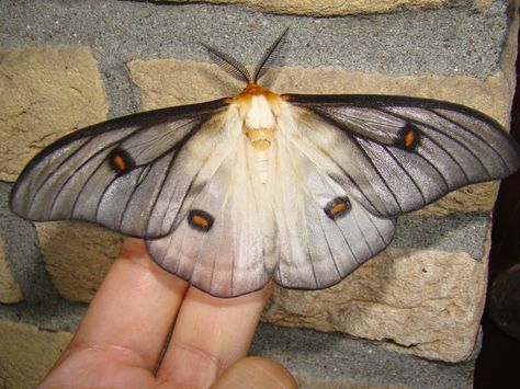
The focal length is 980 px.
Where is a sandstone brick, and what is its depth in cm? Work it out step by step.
Pixel: (398, 304)
Endpoints: (267, 308), (484, 299)
Apparent span = sqrt((484 - 267)^2 + (308 - 299)^2) = 217 px
True span ≈ 6.2 cm
Distance from the camera = focal length * true span / apparent span = 980 * 6.2 / 217 = 28.0 cm
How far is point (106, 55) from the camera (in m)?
0.26
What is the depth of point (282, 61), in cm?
25.4
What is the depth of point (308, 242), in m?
0.25
